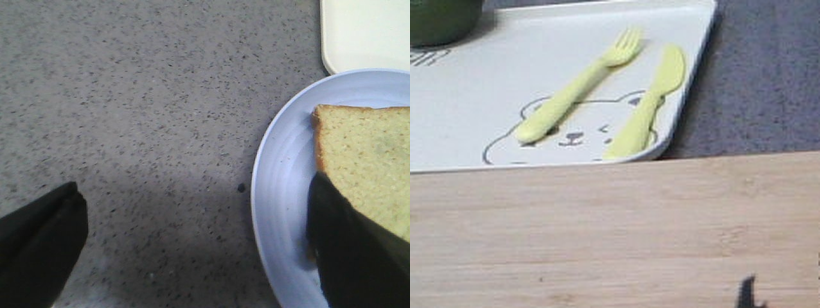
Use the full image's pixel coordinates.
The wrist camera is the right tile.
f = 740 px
> What is the depth value of point column 539, row 32, in millimetres?
Approx. 665 mm
> What is the depth value of the yellow fork located at column 578, row 85, in millimetres?
Approx. 537 mm
> What is the depth value of point column 759, row 94, in millimetres?
Approx. 498 mm
